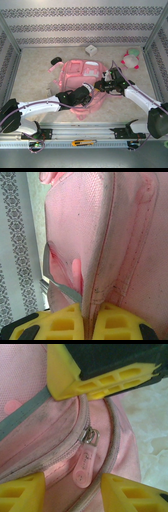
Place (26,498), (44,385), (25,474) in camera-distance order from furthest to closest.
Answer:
(44,385)
(25,474)
(26,498)

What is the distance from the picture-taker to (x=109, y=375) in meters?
0.07

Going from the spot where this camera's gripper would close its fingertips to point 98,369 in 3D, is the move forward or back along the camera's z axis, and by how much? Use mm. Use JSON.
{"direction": "back", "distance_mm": 32}

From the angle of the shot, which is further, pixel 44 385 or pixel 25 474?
pixel 44 385

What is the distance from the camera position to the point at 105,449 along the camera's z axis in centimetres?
10.8

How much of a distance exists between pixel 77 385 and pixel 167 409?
0.27 m

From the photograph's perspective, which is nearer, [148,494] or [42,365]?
[148,494]

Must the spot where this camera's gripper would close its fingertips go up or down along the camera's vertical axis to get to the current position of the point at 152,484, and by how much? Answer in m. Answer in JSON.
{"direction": "down", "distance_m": 0.057}

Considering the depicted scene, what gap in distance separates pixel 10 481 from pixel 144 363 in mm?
90

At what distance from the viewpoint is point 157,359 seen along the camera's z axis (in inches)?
2.45

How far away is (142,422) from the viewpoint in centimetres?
26.7

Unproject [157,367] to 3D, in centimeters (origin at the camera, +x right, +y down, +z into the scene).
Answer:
(3.6, -3.0, 7.1)

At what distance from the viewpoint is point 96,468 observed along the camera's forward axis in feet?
0.34

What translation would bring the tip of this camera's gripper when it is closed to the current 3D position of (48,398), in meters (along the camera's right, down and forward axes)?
(-0.020, -0.058, 0.010)

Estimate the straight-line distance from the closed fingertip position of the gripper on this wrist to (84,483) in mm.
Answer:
8

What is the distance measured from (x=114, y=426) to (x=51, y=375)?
2.44 inches

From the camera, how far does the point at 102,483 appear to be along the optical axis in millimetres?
89

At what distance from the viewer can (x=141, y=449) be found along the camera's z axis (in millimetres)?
248

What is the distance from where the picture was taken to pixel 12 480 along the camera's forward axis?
0.240 ft

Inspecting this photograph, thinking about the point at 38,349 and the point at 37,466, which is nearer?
the point at 37,466

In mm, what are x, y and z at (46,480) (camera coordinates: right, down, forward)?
(-27, 38, 96)

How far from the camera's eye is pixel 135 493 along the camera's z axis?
0.07 meters

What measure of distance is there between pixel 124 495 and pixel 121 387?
66 millimetres

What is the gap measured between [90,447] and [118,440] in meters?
0.03

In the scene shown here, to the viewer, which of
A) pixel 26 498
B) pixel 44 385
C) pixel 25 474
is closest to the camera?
pixel 26 498

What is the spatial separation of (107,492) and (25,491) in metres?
0.04

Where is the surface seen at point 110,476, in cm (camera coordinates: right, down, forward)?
(1.6, 2.9, 8.5)
